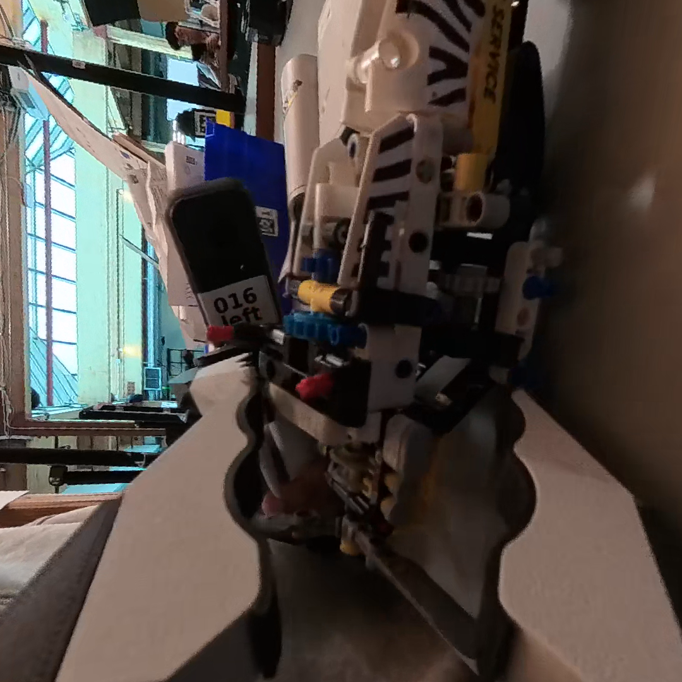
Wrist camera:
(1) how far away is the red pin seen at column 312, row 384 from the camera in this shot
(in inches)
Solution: roughly 5.1 in
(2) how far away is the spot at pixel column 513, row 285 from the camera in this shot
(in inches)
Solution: roughly 5.0 in
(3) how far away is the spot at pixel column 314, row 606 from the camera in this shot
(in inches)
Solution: roughly 8.3 in
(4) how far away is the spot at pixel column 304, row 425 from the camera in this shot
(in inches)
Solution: roughly 5.5 in
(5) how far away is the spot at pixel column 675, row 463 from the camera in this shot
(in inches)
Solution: roughly 3.8 in
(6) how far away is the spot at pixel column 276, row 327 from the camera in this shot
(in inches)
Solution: roughly 6.7 in
